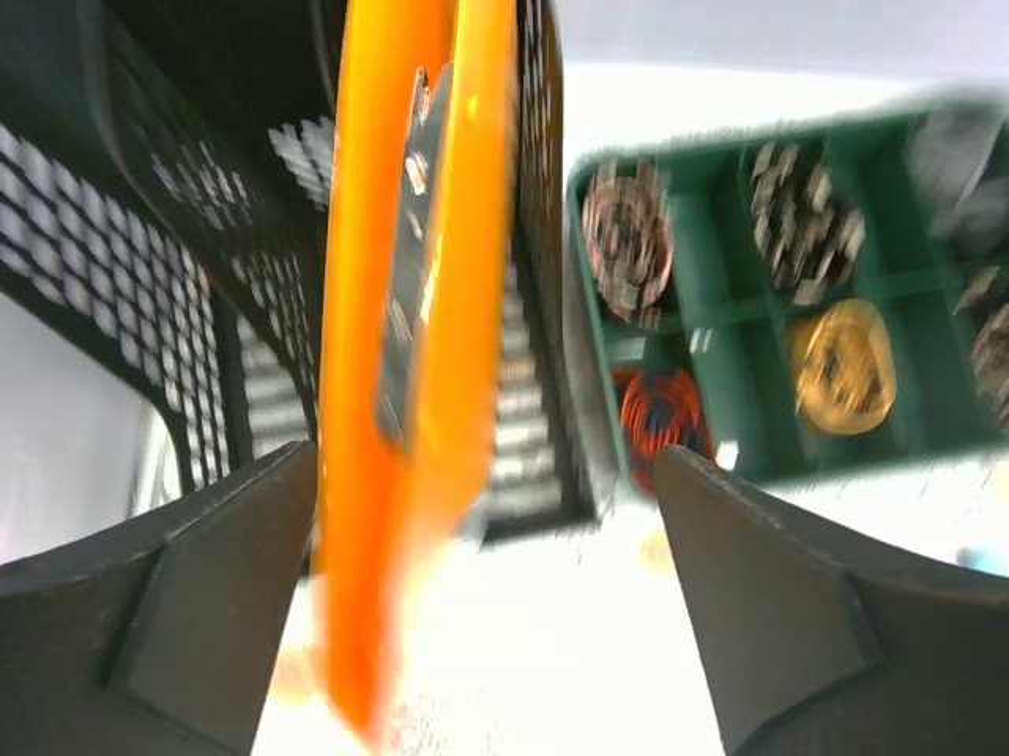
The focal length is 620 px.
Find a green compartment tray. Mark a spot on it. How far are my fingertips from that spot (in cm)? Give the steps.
Where the fingertips would meet: at (486, 458), depth: about 14.9 cm
Green compartment tray: at (727, 322), depth: about 43.8 cm
Ahead = object depth - fingertip depth = 43.8 - 14.9 = 28.9 cm
Right of the fingertips: about 16.8 cm
Down from the fingertips: about -6.2 cm
Straight-line distance = sqrt(ahead^2 + right^2 + down^2) = sqrt(28.9^2 + 16.8^2 + (-6.2)^2) = 34.0 cm
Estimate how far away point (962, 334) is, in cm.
40.5
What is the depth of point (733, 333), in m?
0.457
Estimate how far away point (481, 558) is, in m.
0.460
